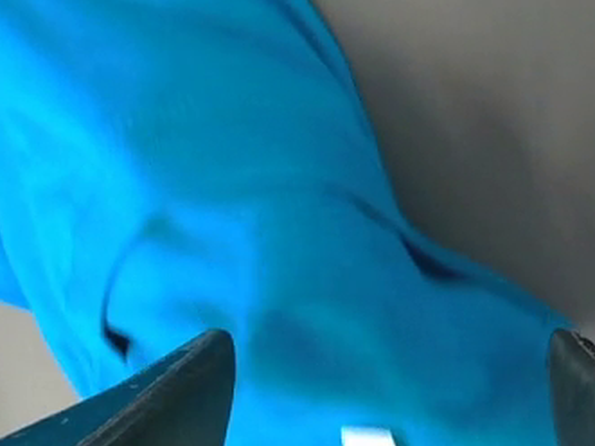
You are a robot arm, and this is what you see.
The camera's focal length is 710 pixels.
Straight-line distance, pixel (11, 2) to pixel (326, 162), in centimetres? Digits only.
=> 9.4
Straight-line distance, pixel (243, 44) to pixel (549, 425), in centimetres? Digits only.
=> 12.1
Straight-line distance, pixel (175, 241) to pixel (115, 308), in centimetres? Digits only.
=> 2.8
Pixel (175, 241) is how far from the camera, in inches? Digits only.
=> 7.0
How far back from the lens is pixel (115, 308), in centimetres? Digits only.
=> 19.1
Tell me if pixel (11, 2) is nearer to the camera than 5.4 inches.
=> Nope
